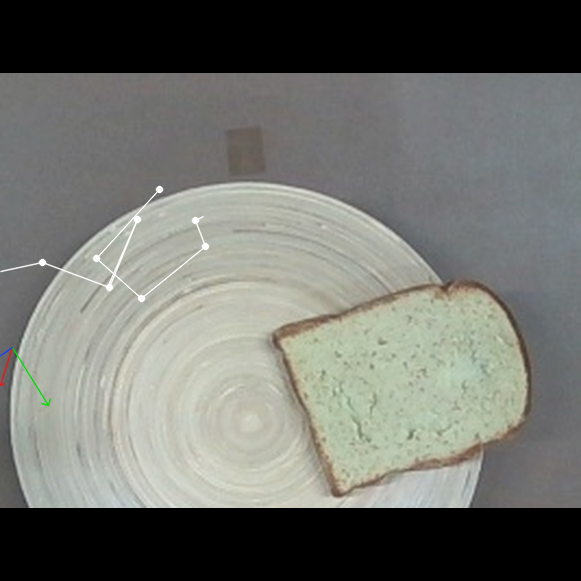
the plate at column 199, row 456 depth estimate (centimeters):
55.5
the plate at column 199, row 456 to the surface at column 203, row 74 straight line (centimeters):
25.1
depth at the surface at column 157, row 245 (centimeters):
53.4
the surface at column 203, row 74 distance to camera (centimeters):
56.5
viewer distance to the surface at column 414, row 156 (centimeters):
56.7
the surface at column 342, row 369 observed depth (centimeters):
52.7
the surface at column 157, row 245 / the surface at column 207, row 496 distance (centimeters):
16.9
